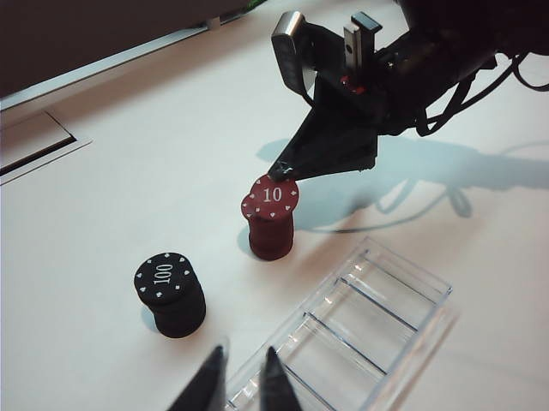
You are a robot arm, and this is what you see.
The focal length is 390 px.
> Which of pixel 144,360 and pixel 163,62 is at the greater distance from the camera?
Pixel 163,62 is further away.
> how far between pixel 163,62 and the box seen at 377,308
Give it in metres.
approx 0.497 m
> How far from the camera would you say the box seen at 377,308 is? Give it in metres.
0.303 m from the camera.
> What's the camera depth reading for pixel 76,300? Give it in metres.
The depth is 0.315 m.
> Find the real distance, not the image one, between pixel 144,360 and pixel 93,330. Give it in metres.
About 0.051 m, straight-line.
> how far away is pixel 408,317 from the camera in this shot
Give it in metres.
Roughly 0.297 m from the viewpoint.
